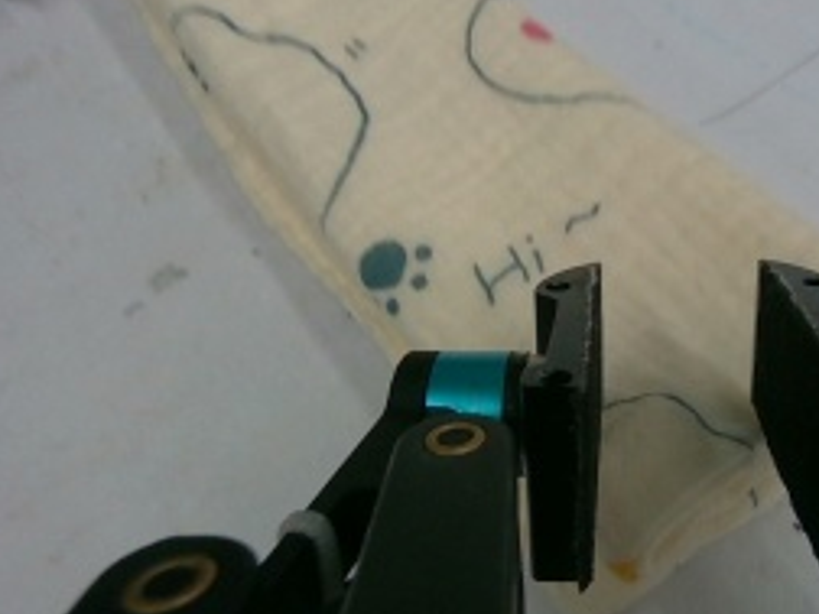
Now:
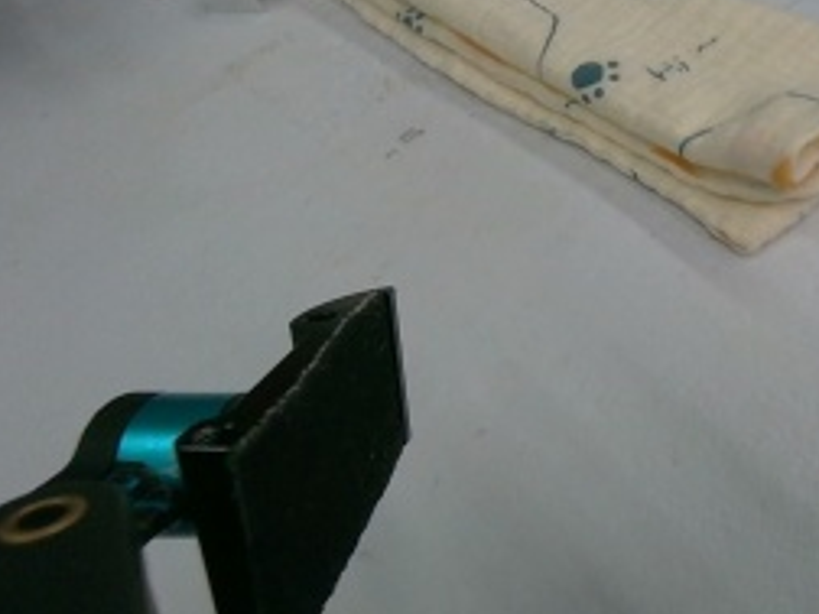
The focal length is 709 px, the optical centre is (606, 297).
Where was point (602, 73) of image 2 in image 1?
[405, 267]
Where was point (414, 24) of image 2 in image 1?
[199, 77]
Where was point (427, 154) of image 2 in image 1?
[180, 319]
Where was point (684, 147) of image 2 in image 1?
hidden
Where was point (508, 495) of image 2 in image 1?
out of view
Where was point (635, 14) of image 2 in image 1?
[488, 134]
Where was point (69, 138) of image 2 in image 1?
out of view
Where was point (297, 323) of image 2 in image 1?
on the gripper
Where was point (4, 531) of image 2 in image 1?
on the gripper
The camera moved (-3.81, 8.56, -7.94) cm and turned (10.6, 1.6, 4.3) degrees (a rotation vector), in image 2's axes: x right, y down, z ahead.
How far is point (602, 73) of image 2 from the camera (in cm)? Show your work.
In image 1: (405, 267)
Lens distortion: small
Without the rotation = (405, 267) rotated by (-10.6, -1.6, -4.3) degrees = (384, 415)
Parallax in y = 415 - 73 = 342 px
Pixels from centre = 415 - 297 = 118 px
Depth = (focal length * move down - pixels from centre * move ahead) / parallax = (709 * 8.56 - 118 * (-7.94)) / 342 = (6069.04 - (-936.92)) / 342 = 7005.96 / 342 = 20.5 cm
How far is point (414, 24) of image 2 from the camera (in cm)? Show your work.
In image 1: (199, 77)
Lens distortion: small
Without the rotation = (199, 77) rotated by (-10.6, -1.6, -4.3) degrees = (177, 243)
Parallax in x = 177 - 414 = -237 px
Pixels from centre = 177 - 606 = -429 px
Depth = (focal length * move right - pixels from centre * move ahead) / parallax = (709 * (-3.81) - (-429) * (-7.94)) / (-237) = (-2701.29 - 3406.26) / (-237) = -6107.55 / (-237) = 25.8 cm
